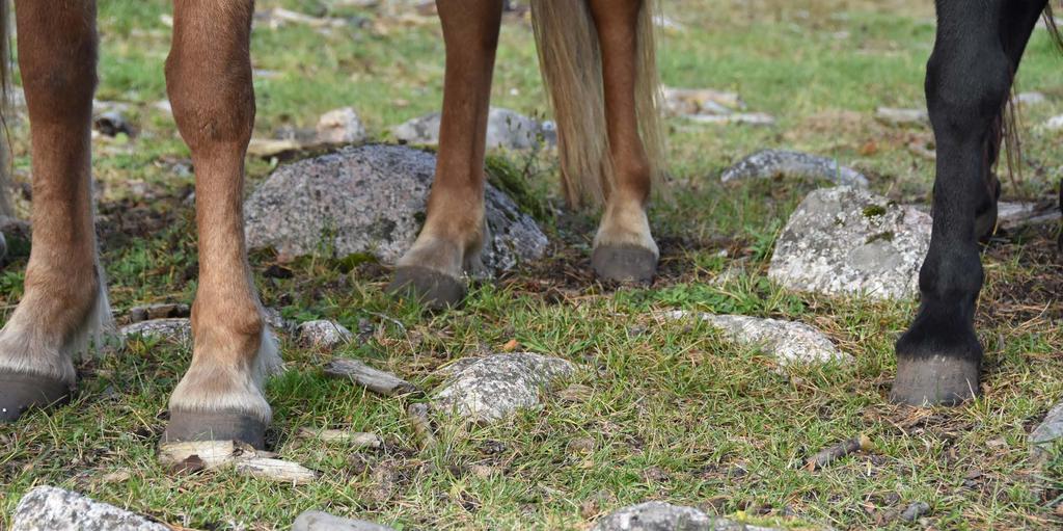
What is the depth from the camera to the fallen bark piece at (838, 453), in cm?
484.0
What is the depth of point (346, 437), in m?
4.953
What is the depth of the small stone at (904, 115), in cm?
1479.7
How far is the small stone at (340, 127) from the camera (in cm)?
1319.5
